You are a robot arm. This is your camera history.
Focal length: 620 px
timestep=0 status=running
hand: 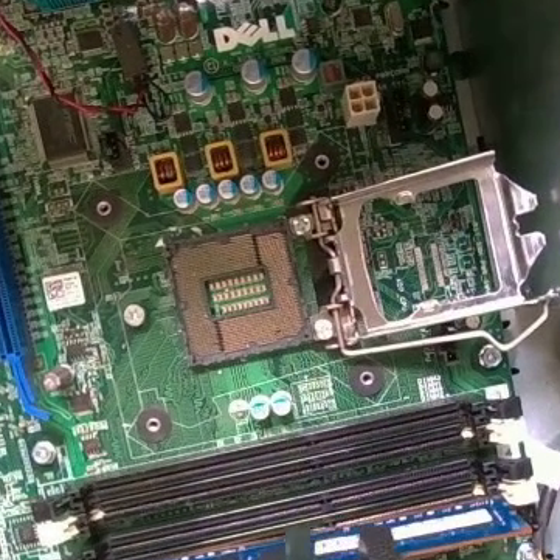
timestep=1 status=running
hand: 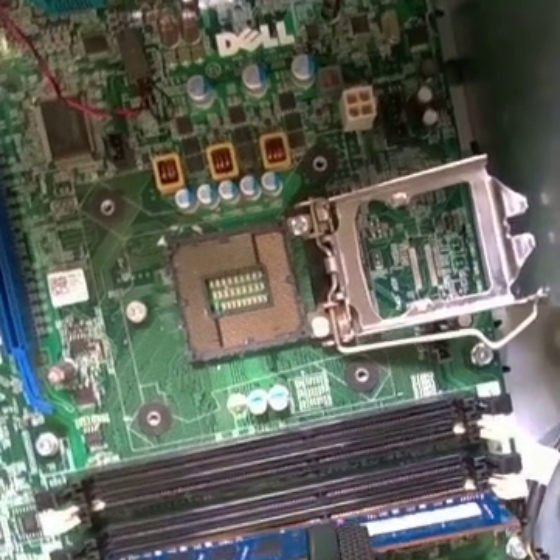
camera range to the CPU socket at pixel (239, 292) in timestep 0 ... 8.2 inches
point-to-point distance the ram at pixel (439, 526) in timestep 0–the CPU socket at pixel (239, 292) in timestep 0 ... 3.9 inches
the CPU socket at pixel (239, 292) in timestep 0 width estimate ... 1.6 inches
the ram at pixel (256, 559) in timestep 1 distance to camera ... 7.5 inches
